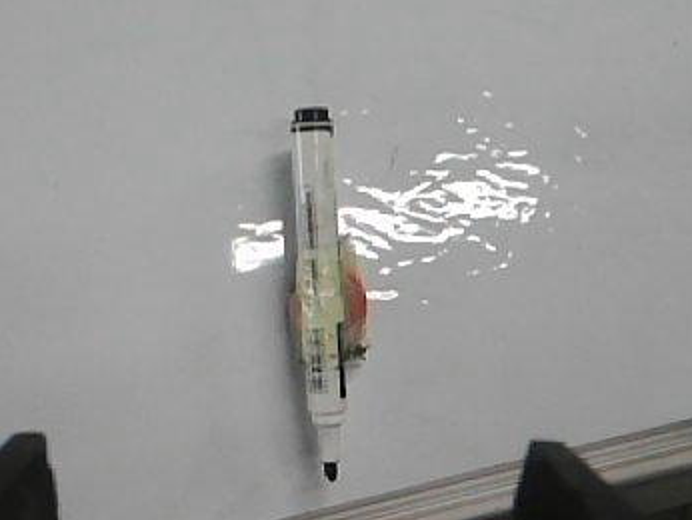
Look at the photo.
From the lens, the surface at 557,509 is about 10.0 centimeters away.
The scene depth at the surface at 209,91 is 36.9 centimeters.
The depth of the surface at 129,131 is 36.4 centimeters.
The camera is separated from the surface at 691,109 by 40.5 centimeters.
The surface at 1,157 is at a depth of 35.5 centimeters.
Between the surface at 559,111 and the surface at 129,131, the distance is 16.9 centimeters.
From where the picture was taken, the surface at 341,419 is about 35.7 centimeters away.
